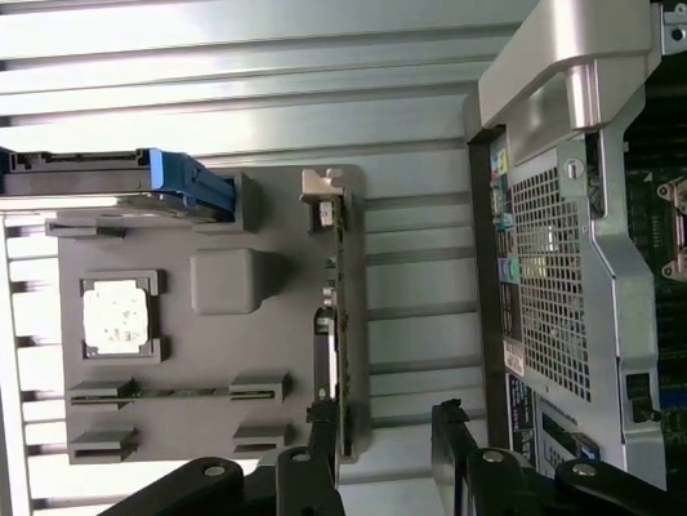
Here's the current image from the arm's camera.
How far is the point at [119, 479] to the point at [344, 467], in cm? About 16.6 centimetres.
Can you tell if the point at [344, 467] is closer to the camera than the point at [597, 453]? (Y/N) N.
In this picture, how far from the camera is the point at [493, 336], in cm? About 34.9 centimetres.
